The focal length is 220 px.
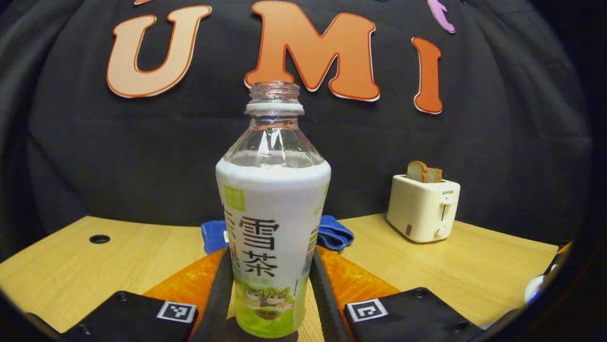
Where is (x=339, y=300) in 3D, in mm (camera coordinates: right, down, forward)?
(19, 67, 82)

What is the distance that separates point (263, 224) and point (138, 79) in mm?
433

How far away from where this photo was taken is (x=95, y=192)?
31.4 cm

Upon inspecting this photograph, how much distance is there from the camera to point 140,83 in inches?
11.79

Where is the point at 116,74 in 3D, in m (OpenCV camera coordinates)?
(-0.368, -0.219, 0.267)

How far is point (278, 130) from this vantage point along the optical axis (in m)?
0.096

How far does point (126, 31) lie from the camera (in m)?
0.241

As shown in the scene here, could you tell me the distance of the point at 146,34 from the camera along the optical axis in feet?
0.871

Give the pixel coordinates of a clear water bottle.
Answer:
(272, 227)

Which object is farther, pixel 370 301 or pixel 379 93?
pixel 379 93

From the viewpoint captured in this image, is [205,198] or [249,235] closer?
[249,235]

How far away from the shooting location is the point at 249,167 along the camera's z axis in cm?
8.5

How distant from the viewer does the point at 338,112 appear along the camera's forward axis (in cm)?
43.5

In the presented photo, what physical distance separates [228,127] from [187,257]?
0.281 meters

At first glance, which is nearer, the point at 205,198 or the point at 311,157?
the point at 311,157

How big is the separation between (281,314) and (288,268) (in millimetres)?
51

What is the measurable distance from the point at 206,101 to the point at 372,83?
0.367 metres

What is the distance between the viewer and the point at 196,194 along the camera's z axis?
0.407 meters
